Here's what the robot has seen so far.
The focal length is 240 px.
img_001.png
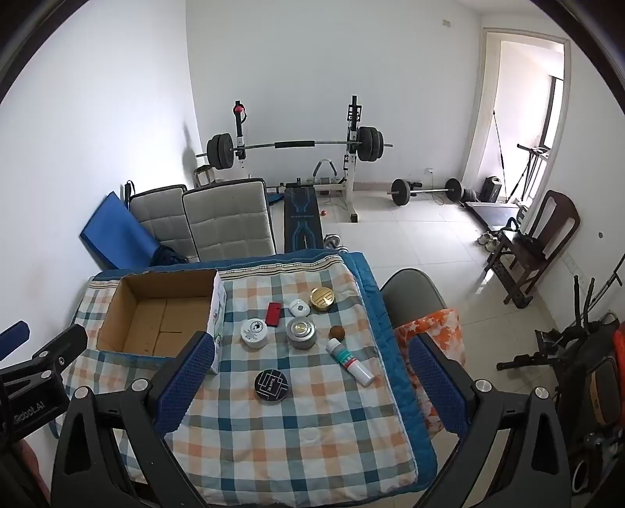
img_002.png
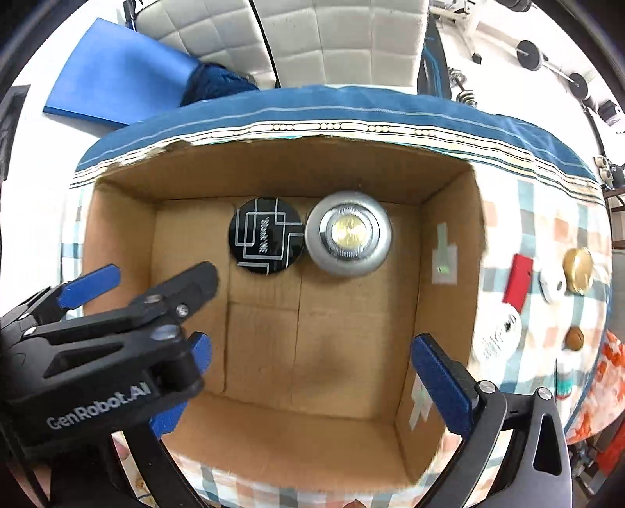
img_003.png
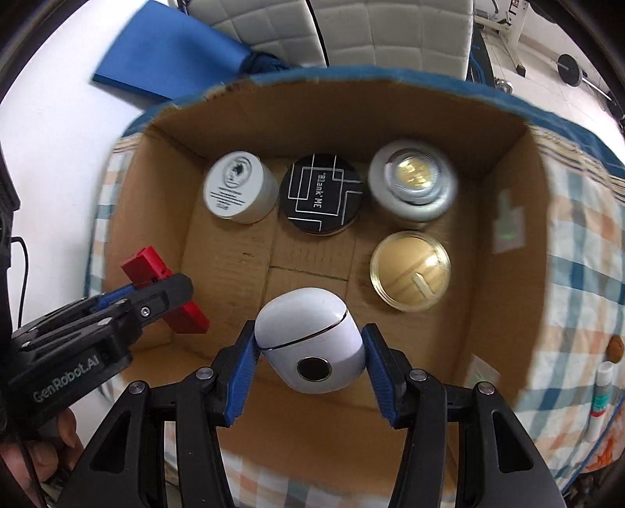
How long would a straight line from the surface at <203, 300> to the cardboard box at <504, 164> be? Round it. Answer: 32 cm
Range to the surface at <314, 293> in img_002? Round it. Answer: 22 cm
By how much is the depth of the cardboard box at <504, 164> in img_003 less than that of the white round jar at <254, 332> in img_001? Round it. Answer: 43 cm
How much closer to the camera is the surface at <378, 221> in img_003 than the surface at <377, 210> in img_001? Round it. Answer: 206 cm
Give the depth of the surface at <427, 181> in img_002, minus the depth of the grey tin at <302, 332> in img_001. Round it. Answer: -38 cm
